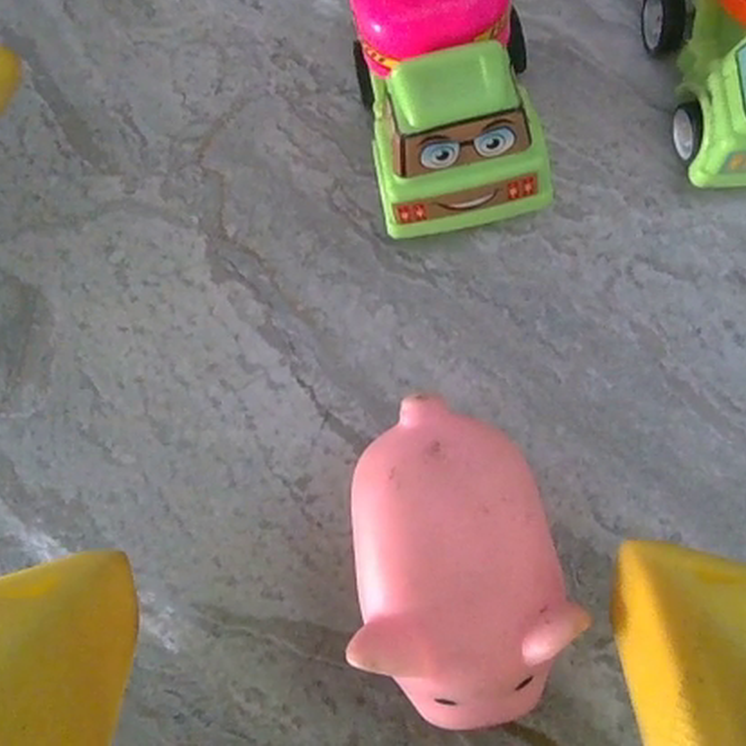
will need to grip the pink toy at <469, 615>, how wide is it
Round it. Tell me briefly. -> Somewhere near 4 cm.
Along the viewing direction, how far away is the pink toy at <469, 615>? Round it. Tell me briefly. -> It's about 10 cm away.
